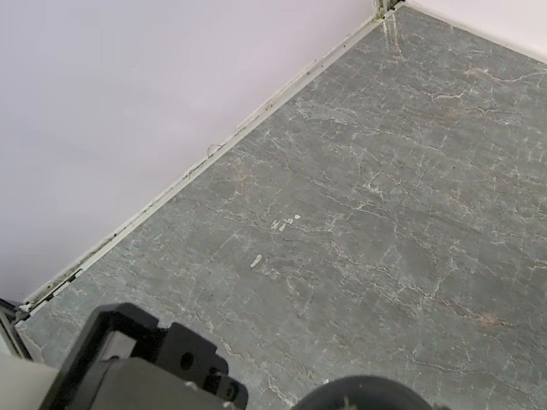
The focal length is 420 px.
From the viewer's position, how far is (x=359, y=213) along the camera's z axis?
20.25 inches

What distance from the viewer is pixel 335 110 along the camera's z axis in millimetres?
624

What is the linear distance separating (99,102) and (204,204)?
160mm

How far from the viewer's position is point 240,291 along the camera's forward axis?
51.3cm

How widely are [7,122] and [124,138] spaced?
113 millimetres

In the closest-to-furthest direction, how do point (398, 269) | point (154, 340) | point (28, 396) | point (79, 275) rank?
point (28, 396) → point (154, 340) → point (398, 269) → point (79, 275)

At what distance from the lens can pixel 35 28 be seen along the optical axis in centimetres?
50.1

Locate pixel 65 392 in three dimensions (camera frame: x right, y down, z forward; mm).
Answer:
(-64, 57, 165)

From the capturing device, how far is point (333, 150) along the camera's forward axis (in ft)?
1.911

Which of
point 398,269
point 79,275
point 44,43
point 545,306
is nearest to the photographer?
point 545,306

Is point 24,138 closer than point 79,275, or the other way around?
point 24,138

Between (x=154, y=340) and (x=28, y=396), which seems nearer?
(x=28, y=396)

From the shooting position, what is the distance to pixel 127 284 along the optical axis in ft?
1.882

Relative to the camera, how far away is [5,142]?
53.6 cm

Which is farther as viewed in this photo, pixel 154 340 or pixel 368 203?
pixel 368 203

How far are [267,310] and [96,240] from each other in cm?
27.5

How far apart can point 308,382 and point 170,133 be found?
0.367 m

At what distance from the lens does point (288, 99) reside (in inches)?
26.36

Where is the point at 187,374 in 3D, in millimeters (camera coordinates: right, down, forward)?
(-31, 64, 188)

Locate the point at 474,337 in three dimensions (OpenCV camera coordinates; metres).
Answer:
(0.200, 0.125, 0.391)

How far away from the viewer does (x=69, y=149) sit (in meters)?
0.574

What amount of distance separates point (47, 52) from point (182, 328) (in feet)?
1.394

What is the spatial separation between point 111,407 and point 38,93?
45.7 centimetres
